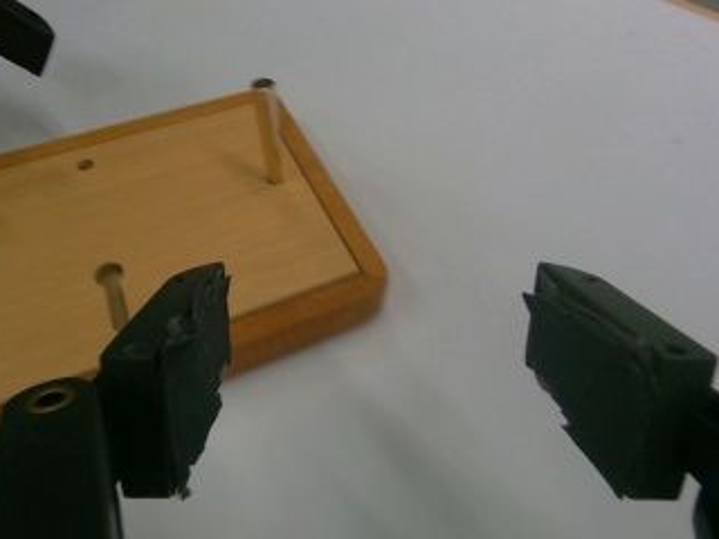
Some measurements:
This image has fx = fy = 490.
Operator: Can you tell how far the upright peg at 270,129 is from the camera?
Robot: around 19.5 cm
Operator: What's the range from the camera to the spot at 549,113?
Robot: around 25.2 cm
Operator: camera to the spot at 560,252 distance pls
Robot: around 20.0 cm
Operator: I need to know: is the spot at 313,490 nearer the camera than the spot at 520,248 is? Return a boolean.
Robot: true
Operator: Where along the depth axis is the spot at 639,144, counting from the camera?
Robot: around 24.0 cm
Operator: What's the depth to the spot at 234,414?
Robot: around 15.5 cm
Operator: Give the depth of the spot at 344,252 relative to the camera.
Robot: around 16.6 cm
